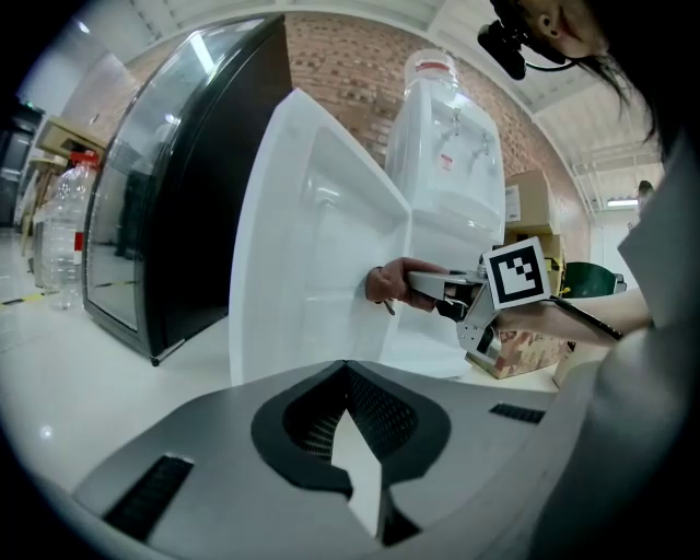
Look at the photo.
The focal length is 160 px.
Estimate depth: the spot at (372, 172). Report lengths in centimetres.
18.0 centimetres
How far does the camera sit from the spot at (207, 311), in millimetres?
384 millimetres
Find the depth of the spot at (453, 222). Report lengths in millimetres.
323 millimetres
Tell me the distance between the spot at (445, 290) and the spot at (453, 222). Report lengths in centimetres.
21.0 centimetres
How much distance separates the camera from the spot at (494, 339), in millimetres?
167 millimetres
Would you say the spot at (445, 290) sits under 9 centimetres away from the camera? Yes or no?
No
